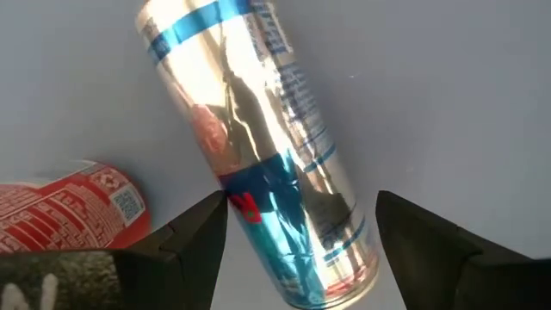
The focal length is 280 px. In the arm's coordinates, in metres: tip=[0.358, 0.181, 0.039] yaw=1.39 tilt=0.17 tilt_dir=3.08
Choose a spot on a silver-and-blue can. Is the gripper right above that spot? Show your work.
Silver-and-blue can: at (257, 147)
Spot straight below the gripper: (304, 203)
Gap right in the picture ≈ -0.017 m
Gap up in the picture ≈ 0.024 m
Picture right, in the arm's axes = (cos(yaw), sin(yaw)) = (cos(1.39), sin(1.39)) = (0.180, 0.984)
Picture up, in the arm's axes = (-sin(yaw), cos(yaw)) = (-0.984, 0.180)
Move = gap right × picture right + gap up × picture up = -0.017 × (0.180, 0.984) + 0.024 × (-0.984, 0.180) = (-0.027, -0.012) m
New position = tip + move = (0.358, 0.181) + (-0.027, -0.012) = (0.331, 0.169) m
Length of the move = √((-0.027)² + (-0.012)²) = 0.030 m
Lined up (within 0.02 m)? 0.030 ≥ 0.02, so no
